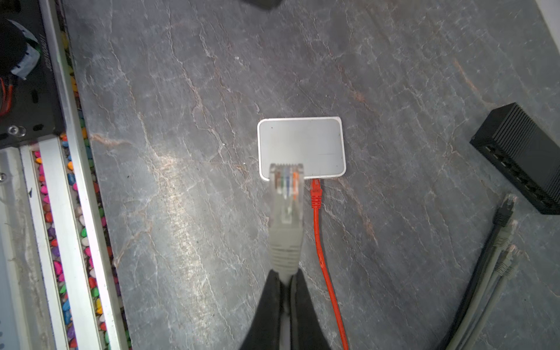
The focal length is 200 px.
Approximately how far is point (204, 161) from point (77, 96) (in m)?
0.171

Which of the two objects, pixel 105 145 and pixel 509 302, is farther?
pixel 509 302

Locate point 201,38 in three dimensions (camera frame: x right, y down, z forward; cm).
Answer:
(-10.9, -16.2, 26.1)

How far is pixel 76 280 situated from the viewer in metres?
0.215

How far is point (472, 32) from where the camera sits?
1.011 feet

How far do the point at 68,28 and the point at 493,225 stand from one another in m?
0.606

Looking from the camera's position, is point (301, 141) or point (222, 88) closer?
point (301, 141)

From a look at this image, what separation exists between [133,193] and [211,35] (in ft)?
0.696

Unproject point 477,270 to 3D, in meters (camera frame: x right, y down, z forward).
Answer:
(0.254, 0.125, 0.256)

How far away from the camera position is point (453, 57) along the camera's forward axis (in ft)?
0.979

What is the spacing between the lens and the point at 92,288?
0.218 metres

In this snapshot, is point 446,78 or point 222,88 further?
point 446,78

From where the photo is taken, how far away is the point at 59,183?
0.223 meters

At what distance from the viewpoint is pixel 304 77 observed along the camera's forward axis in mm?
269

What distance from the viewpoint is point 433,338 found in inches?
9.55

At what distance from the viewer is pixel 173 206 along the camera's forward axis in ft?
0.758

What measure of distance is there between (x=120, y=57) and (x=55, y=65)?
7.0cm
